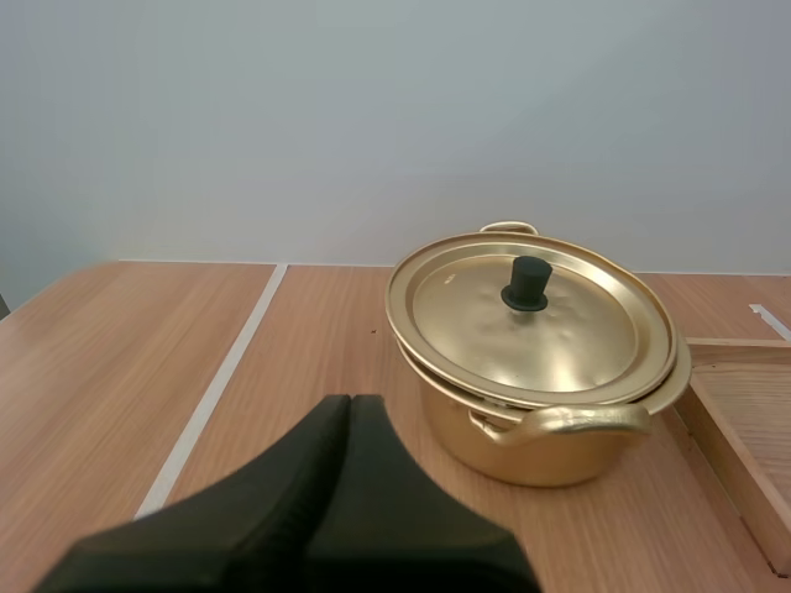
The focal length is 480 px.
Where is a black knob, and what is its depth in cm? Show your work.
Location: (528, 282)
Edges: (523, 310), (529, 256)
Apparent size = sqrt((529 - 523)^2 + (310 - 256)^2) = 54 px
Physical size: about 3.2 cm
Depth = focal length * physical size / apparent size = 480 * 3.2 / 54 = 28.4 cm
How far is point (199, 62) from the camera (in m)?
0.406
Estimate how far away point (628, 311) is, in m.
0.297
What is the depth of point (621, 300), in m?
0.306
